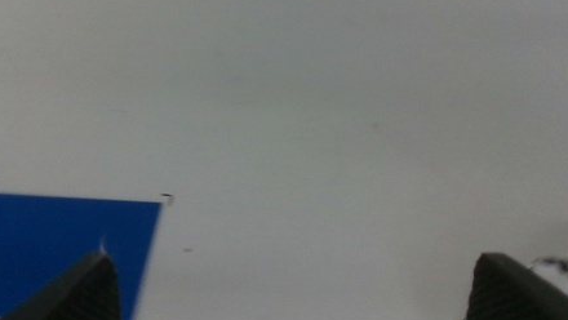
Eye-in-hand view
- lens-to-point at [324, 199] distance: 45cm.
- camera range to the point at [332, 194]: 45cm.
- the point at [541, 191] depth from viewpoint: 43cm.
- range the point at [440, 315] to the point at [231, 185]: 18cm.
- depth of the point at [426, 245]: 42cm.
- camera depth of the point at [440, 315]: 39cm.
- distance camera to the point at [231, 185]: 46cm.
